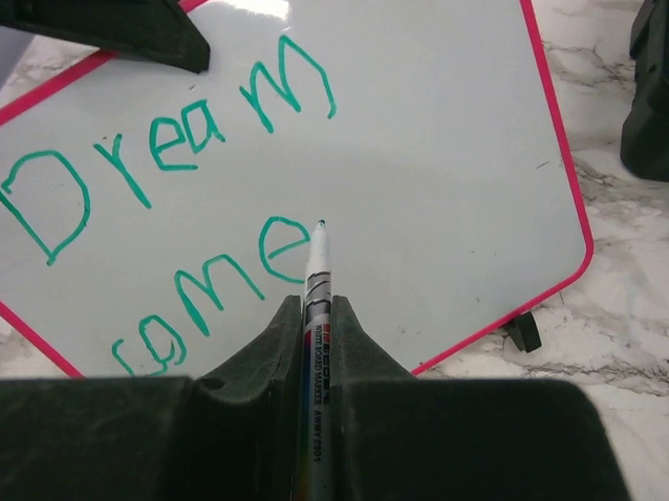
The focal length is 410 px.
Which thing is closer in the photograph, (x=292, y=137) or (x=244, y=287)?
(x=292, y=137)

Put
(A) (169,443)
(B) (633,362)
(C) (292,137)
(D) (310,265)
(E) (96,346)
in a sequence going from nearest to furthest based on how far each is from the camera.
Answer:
(A) (169,443) < (D) (310,265) < (C) (292,137) < (E) (96,346) < (B) (633,362)

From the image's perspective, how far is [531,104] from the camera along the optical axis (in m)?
0.254

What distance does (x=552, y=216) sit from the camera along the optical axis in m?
0.287

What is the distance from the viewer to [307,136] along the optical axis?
0.765 ft

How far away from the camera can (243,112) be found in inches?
8.74

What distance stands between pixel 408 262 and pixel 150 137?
6.79 inches

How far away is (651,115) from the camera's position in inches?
11.40

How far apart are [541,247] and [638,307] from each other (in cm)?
10.1

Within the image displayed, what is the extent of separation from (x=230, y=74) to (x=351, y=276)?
13.9cm

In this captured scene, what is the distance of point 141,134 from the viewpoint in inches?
8.47

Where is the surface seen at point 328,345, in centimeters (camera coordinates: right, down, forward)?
(-0.2, 2.8, 12.0)

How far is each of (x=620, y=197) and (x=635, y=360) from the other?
13.5 centimetres

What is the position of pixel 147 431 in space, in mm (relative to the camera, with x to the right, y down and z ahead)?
(-16, 15, 34)

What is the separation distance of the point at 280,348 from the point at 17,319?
220mm

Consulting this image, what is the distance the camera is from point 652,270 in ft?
1.056

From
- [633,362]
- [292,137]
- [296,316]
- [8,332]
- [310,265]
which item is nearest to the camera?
[296,316]

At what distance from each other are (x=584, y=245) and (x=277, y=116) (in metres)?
0.240

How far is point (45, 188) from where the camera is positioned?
0.704ft

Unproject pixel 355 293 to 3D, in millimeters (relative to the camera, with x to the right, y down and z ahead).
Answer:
(14, 29, 277)

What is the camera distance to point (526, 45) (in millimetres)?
241

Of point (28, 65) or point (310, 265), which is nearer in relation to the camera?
point (310, 265)
